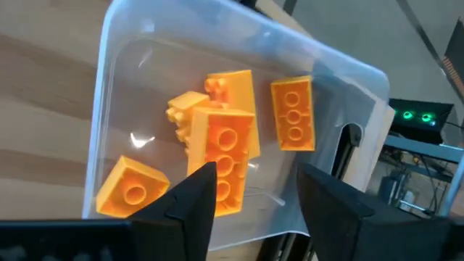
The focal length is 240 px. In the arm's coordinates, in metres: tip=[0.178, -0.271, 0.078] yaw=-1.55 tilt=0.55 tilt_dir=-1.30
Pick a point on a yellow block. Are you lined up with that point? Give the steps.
Yellow block: pixel (221, 125)
Where the gripper would land: (228, 153)
Error right in the image ≈ -0.004 m
Error up in the image ≈ 0.017 m
Image right, in the arm's axes = (cos(yaw), sin(yaw)) = (cos(-1.55), sin(-1.55)) = (0.021, -1.000)
Image up, in the arm's axes = (-sin(yaw), cos(yaw)) = (1.000, 0.021)
Move = error right × image right + error up × image up = -0.004 × (0.021, -1.000) + 0.017 × (1.000, 0.021) = (0.017, 0.004) m
New position = tip + move = (0.178, -0.271) + (0.017, 0.004) = (0.195, -0.267) m
Distance to move = √(0.017² + 0.004²) = 0.017 m
Lined up (within 0.02 m)? 0.017 < 0.02, so yes
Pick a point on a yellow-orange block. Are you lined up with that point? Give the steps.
Yellow-orange block: pixel (291, 89)
Where the gripper would land: (228, 153)
Error right in the image ≈ 0.084 m
Error up in the image ≈ 0.032 m
Image right, in the arm's axes = (cos(yaw), sin(yaw)) = (cos(-1.55), sin(-1.55)) = (0.021, -1.000)
Image up, in the arm's axes = (-sin(yaw), cos(yaw)) = (1.000, 0.021)
Move = error right × image right + error up × image up = 0.084 × (0.021, -1.000) + 0.032 × (1.000, 0.021) = (0.034, -0.083) m
New position = tip + move = (0.178, -0.271) + (0.034, -0.083) = (0.212, -0.354) m
Distance to move = √(0.034² + (-0.083)²) = 0.090 m
Lined up (within 0.02 m)? 0.090 ≥ 0.02, so no
